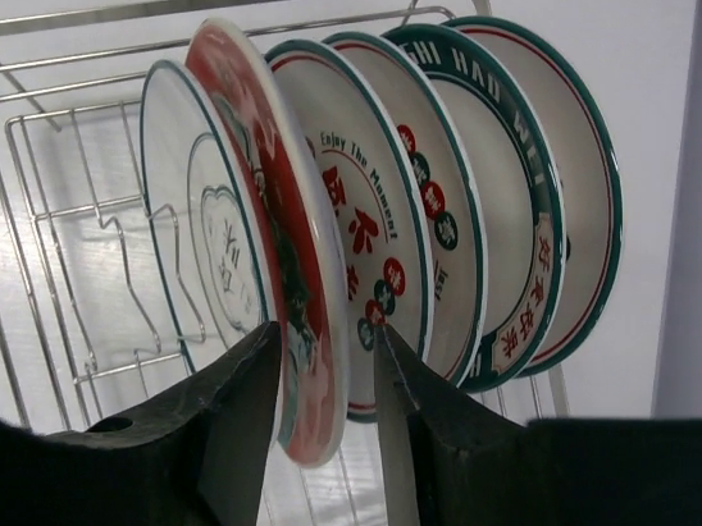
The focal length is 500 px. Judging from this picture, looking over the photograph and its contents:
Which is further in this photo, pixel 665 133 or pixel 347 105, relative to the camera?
pixel 665 133

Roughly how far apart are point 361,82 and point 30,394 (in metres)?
0.309

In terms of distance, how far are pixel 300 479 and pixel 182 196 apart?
0.749 feet

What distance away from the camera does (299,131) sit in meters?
0.164

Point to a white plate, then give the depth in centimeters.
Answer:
(199,242), 29.0 centimeters

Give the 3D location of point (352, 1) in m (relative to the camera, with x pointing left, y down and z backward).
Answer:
(-0.001, -0.198, -0.382)

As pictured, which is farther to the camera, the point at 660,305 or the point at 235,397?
the point at 660,305

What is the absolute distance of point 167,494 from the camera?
2.36 inches

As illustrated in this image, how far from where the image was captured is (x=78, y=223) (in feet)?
1.118

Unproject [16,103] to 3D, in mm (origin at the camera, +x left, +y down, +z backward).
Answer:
(225, -107, -332)

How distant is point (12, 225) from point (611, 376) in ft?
1.591

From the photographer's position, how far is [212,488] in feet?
0.259

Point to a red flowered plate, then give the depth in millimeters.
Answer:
(267,191), 177 millimeters

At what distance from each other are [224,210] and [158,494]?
202 mm

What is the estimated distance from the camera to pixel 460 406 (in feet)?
0.277

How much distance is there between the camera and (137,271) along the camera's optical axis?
34.9 cm

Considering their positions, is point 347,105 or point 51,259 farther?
point 51,259

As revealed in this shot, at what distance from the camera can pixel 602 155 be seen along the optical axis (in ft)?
0.674

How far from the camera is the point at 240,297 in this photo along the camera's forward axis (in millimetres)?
258
